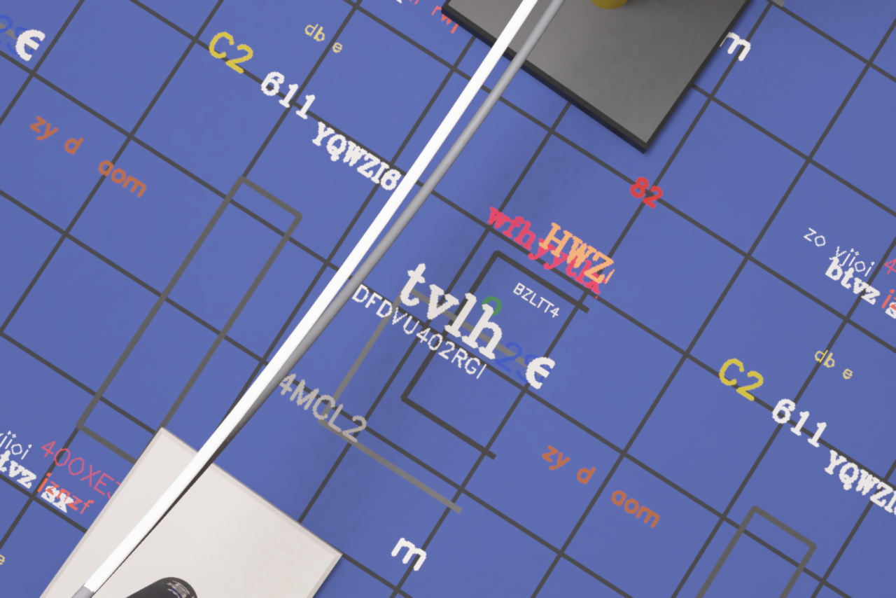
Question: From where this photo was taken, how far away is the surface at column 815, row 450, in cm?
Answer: 79.7 cm.

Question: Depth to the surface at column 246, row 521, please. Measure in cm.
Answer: 77.3 cm.

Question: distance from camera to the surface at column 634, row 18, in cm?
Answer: 79.5 cm.

